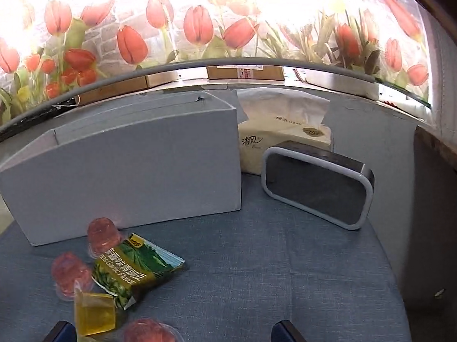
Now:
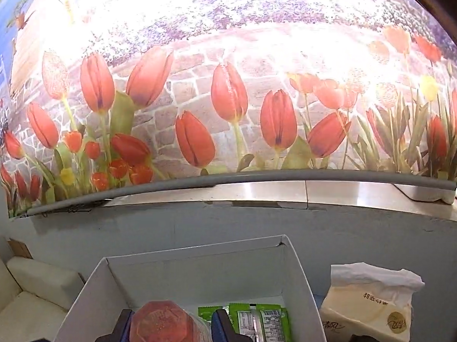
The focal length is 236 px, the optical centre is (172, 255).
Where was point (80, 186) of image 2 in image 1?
[34, 99]
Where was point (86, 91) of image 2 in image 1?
[47, 20]
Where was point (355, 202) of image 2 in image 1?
[271, 83]
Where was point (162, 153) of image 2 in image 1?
[105, 58]
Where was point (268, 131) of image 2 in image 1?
[189, 32]
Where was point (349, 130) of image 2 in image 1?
[258, 29]
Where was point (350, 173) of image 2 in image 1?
[263, 60]
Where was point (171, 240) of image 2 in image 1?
hidden
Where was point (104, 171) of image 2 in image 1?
[57, 81]
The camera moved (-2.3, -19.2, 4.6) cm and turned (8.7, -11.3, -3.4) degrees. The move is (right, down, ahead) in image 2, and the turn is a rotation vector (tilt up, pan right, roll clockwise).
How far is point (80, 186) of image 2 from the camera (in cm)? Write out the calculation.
In image 1: (34, 99)
Lens distortion: too large to triangulate
Depth by eye ≈ 51.5 cm
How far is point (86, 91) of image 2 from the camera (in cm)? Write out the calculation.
In image 1: (47, 20)
Lens distortion: too large to triangulate
Depth by eye ≈ 36.1 cm
